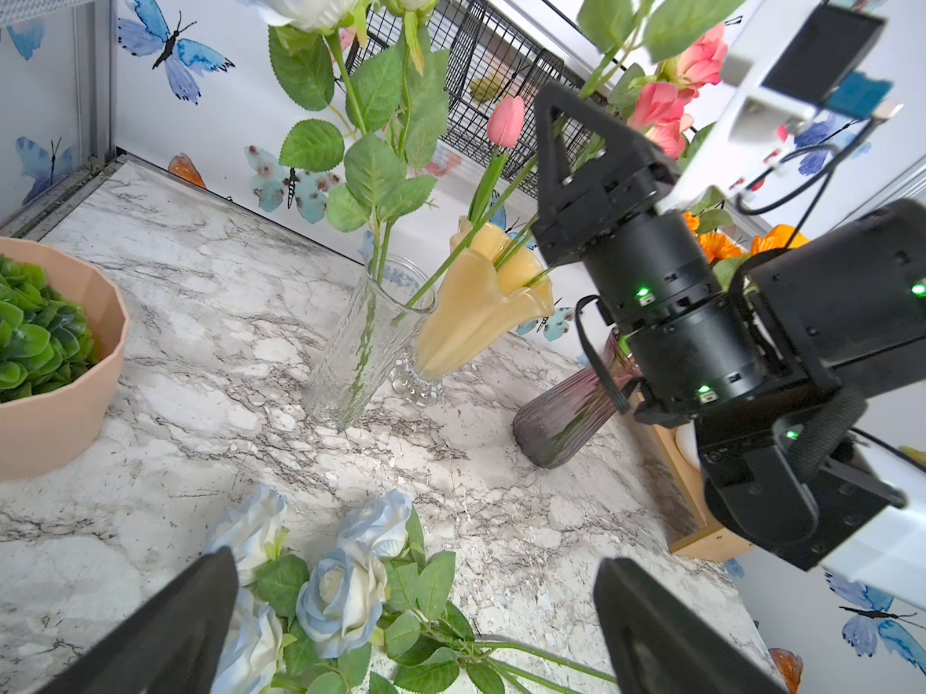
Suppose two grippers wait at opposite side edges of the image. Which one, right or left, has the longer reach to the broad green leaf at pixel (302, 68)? right
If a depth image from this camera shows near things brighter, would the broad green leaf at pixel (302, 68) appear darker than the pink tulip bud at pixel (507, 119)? no
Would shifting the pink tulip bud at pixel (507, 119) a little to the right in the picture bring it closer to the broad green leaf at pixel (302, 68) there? no
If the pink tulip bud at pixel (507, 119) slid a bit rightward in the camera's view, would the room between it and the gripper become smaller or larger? larger
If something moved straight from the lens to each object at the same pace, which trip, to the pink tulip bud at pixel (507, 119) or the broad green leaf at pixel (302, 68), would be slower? the pink tulip bud
